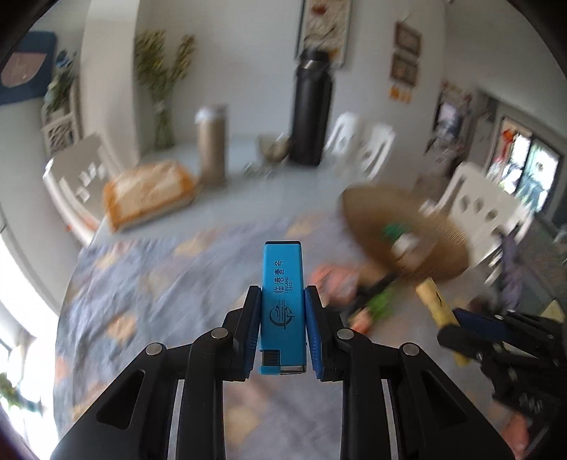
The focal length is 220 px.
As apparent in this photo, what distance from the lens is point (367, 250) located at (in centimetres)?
27.7

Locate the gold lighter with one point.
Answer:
(437, 304)

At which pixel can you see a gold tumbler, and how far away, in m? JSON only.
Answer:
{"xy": [212, 145], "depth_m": 0.437}

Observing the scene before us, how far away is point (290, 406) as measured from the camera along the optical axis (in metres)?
0.167

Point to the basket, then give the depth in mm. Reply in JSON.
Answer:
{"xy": [375, 212], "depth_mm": 430}

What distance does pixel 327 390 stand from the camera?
0.182 m

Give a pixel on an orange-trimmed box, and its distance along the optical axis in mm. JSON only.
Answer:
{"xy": [149, 195], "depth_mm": 356}

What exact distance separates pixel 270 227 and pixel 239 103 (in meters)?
0.757

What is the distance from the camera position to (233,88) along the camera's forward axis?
2.575 feet

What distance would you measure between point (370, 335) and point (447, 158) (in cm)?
470.8

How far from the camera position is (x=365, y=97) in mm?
996

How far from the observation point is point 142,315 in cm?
22.3

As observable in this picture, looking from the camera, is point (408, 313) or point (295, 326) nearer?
point (295, 326)

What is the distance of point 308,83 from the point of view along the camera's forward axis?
0.493 meters

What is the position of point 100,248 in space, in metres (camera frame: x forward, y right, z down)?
(0.295, -0.328, 0.022)

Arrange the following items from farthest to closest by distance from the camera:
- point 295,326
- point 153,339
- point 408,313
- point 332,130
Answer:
point 332,130
point 408,313
point 153,339
point 295,326

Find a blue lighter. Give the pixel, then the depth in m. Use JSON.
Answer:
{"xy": [282, 283], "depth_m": 0.121}

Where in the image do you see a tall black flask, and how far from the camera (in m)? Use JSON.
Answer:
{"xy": [312, 105], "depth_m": 0.529}

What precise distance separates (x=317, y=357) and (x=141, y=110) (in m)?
0.950

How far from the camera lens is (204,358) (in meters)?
0.061

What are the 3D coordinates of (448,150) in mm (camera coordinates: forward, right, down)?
(3134, 3344, -1713)

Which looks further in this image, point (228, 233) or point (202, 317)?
point (228, 233)

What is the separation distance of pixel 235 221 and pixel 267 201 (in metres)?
0.103
